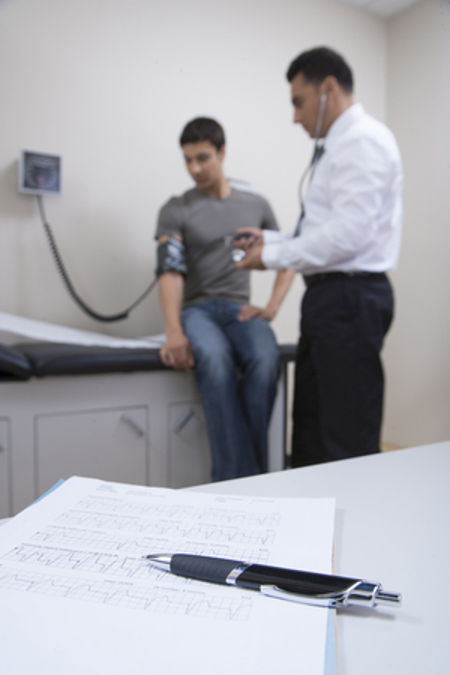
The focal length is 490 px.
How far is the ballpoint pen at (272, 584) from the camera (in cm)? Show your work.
Edges: (143, 558), (401, 597)
Physical span across the view ~ 15.7 cm
Span in pixels = sqrt((401 - 143)**2 + (597 - 558)**2) = 261 px
Depth = focal length * physical span / span in pixels = 490 * 15.7 / 261 = 29.5 cm
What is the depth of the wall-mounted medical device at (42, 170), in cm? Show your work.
Edges: (40, 152), (40, 194)
Physical span across the view ~ 15.1 cm
Span in pixels = 194 - 152 = 42 px
Depth = focal length * physical span / span in pixels = 490 * 15.1 / 42 = 176.2 cm
